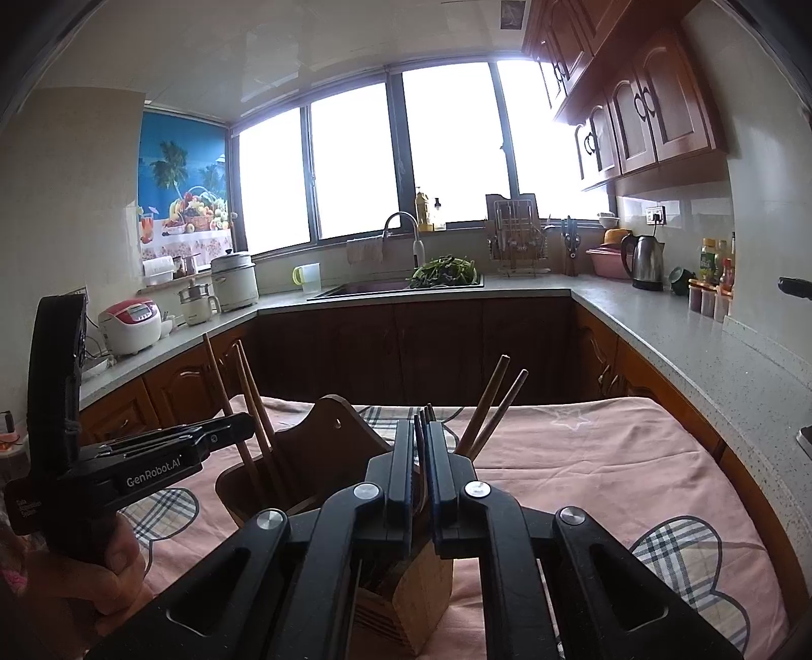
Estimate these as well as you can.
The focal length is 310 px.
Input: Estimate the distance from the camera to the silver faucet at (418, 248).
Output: 62.0 in
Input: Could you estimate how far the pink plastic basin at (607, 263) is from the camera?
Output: 49.8 in
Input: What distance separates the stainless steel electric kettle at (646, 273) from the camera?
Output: 38.8 in
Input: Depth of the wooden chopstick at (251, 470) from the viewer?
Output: 7.4 in
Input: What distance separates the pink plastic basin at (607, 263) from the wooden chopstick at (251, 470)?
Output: 62.6 in
